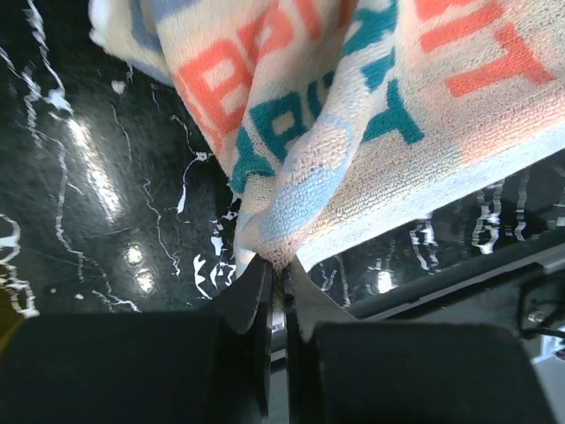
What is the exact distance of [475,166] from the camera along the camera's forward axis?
14.1cm

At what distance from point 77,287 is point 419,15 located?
245mm

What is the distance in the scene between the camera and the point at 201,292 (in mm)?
242

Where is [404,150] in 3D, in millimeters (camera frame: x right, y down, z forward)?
(51, -27, 145)

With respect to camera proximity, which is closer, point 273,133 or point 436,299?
point 273,133

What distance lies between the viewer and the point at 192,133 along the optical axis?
204mm

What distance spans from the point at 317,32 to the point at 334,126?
0.065 m

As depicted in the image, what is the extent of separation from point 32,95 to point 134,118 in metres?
0.050

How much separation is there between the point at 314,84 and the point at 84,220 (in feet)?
0.507

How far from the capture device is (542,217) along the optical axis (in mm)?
313

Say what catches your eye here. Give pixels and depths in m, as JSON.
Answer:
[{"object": "beige towel", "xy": [354, 114], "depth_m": 0.121}]

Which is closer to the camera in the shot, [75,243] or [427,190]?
[427,190]

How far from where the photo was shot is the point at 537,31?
5.93 inches

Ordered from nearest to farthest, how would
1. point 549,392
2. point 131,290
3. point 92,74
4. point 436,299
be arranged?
point 549,392 < point 92,74 < point 131,290 < point 436,299

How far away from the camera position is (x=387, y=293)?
291mm

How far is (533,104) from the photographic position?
5.52 inches

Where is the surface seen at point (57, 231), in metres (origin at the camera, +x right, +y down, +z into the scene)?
(-0.134, 0.010, 0.202)

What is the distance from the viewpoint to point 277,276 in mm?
126
